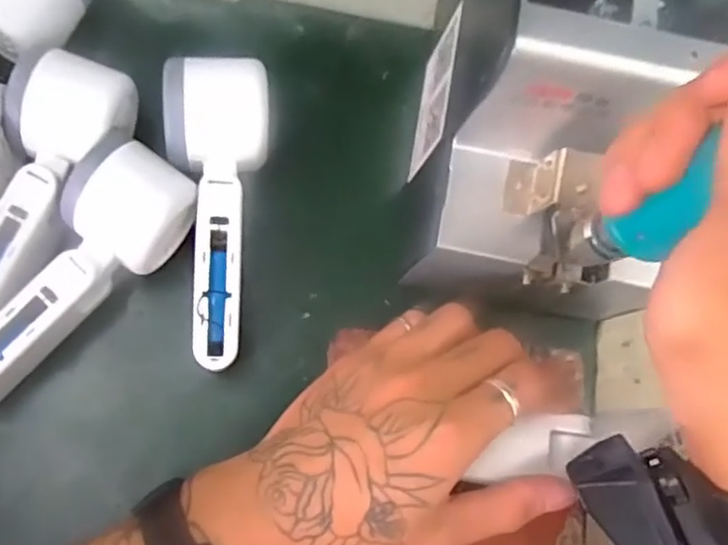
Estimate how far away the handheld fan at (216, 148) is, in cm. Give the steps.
Opposite edges: (216, 57), (216, 372)
Real span: about 17.1 cm
Span in the image = 372 - 57 = 315 px
Focal length: about 630 px
Depth = focal length * real span / span in the image = 630 * 17.1 / 315 = 34.2 cm
